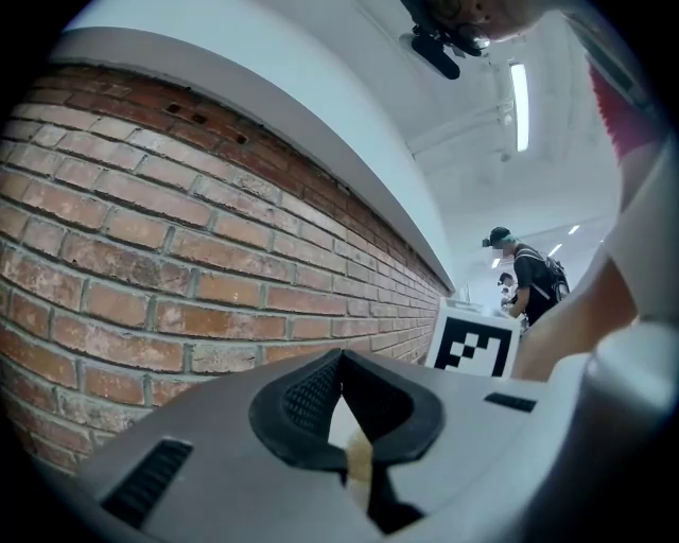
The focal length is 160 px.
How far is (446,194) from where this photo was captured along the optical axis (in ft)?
8.006

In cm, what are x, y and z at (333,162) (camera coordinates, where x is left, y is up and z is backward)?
(2.0, 33.5, -43.5)

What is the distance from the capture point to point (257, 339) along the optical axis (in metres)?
0.263

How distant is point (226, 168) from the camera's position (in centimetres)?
26.2

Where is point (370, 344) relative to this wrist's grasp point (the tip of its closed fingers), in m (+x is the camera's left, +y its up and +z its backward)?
(-0.097, -0.196, -0.410)

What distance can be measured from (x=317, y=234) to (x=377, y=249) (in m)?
0.334

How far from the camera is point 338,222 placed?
1.681 feet

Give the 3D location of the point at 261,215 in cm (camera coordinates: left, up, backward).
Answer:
(16.9, 12.1, -31.4)

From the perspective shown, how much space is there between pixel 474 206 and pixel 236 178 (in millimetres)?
3595

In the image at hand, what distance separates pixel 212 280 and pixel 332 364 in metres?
0.253

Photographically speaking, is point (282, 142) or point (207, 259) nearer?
point (207, 259)

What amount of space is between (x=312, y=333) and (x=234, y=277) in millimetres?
208

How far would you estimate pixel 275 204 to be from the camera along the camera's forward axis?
1.129 feet

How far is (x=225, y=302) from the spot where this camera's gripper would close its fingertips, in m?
0.239

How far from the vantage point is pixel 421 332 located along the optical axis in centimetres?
99.1

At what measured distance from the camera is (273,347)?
0.923 feet

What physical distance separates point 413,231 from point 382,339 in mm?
571

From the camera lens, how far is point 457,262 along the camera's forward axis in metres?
2.533

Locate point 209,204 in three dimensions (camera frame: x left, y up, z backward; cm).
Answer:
(24.2, 12.6, -23.5)

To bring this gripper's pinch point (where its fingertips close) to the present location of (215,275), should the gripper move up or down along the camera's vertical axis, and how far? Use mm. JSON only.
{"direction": "up", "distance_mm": 48}

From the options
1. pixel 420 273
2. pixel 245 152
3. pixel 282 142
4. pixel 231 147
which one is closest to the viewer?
pixel 231 147

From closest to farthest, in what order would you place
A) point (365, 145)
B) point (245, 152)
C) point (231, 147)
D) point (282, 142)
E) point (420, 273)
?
1. point (231, 147)
2. point (245, 152)
3. point (282, 142)
4. point (365, 145)
5. point (420, 273)

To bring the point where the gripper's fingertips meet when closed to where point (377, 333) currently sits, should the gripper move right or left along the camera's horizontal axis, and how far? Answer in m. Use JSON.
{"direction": "right", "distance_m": 0.128}

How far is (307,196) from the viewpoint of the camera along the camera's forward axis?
0.424 metres

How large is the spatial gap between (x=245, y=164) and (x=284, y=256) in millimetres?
235

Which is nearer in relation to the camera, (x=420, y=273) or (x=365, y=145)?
(x=365, y=145)

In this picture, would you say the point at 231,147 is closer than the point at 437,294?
Yes
